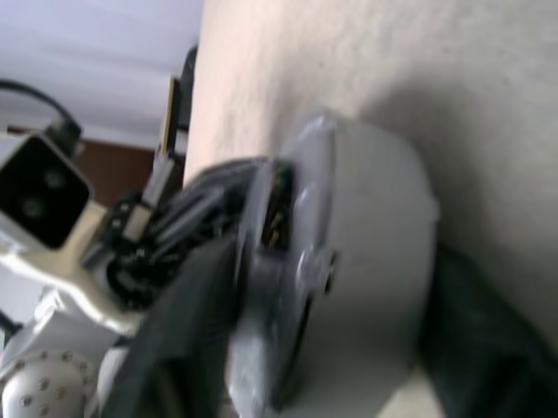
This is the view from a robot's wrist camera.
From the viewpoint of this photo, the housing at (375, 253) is 3 in away.
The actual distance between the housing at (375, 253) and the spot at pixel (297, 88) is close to 5 in.
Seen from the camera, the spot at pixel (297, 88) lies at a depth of 7 in.
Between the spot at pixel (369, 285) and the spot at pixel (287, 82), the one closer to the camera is the spot at pixel (369, 285).
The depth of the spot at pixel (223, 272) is 3 in.
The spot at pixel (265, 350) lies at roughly 3 in from the camera.
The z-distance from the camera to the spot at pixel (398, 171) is 3 in.
